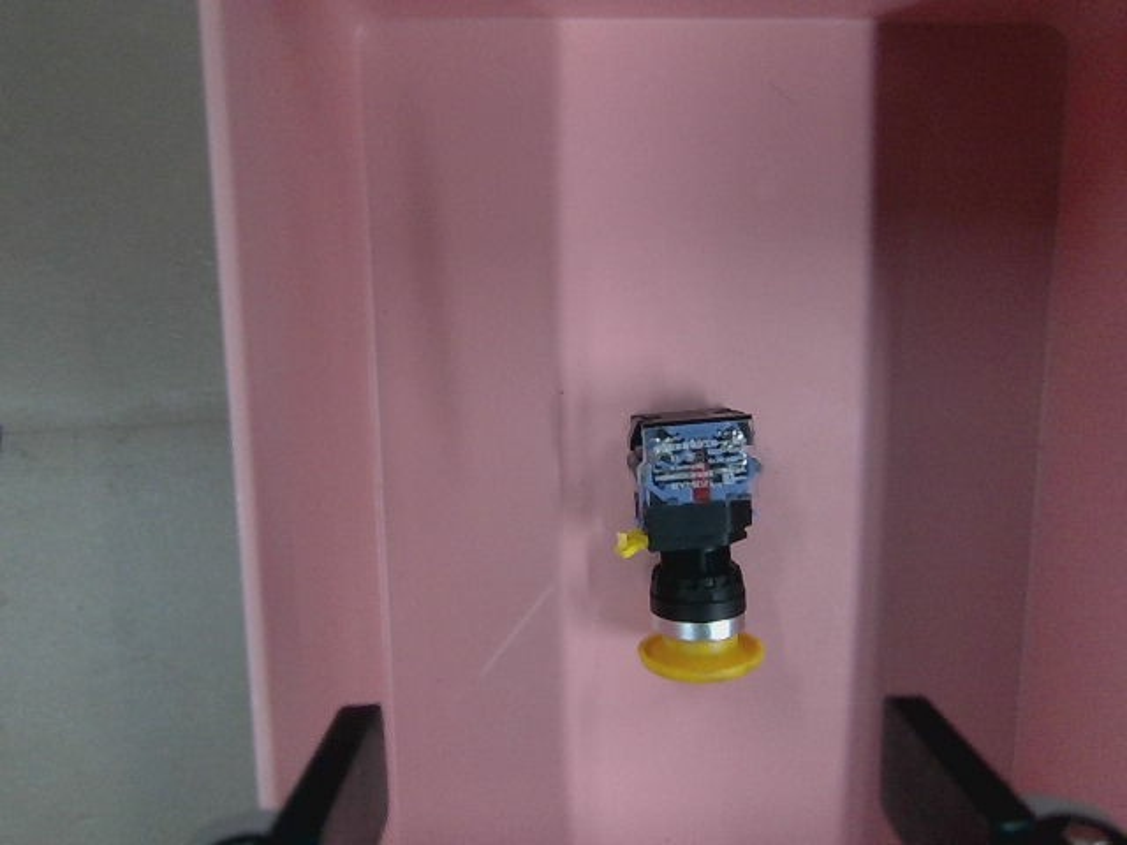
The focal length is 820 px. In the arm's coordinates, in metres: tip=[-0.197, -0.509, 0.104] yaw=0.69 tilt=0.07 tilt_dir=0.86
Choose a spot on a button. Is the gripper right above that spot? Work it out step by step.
Button: pixel (698, 546)
Going straight down, the gripper lands at: (585, 577)
Gap right in the picture ≈ 0.029 m
Gap up in the picture ≈ 0.016 m
Picture right, in the arm's axes = (cos(yaw), sin(yaw)) = (cos(0.69), sin(0.69)) = (0.771, 0.637)
Picture up, in the arm's axes = (-sin(yaw), cos(yaw)) = (-0.637, 0.771)
Move = gap right · picture right + gap up · picture up = 0.029 · (0.771, 0.637) + 0.016 · (-0.637, 0.771) = (0.012, 0.031) m
Target = tip + move = (-0.197, -0.509) + (0.012, 0.031) = (-0.185, -0.478) m
Length of the move = √(0.012² + 0.031²) = 0.033 m
Lined up (within 0.02 m)? 0.033 ≥ 0.02, so no
